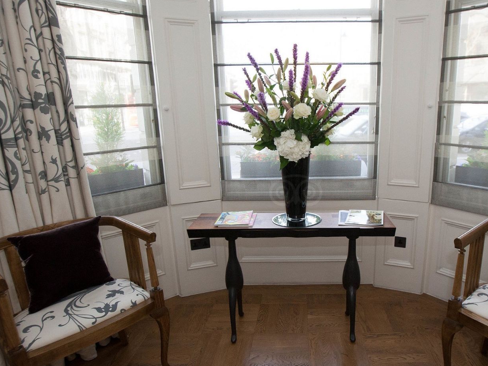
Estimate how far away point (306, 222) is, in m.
2.219
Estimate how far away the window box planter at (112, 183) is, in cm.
237.7
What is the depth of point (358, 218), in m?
2.217
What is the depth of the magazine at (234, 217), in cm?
222.9
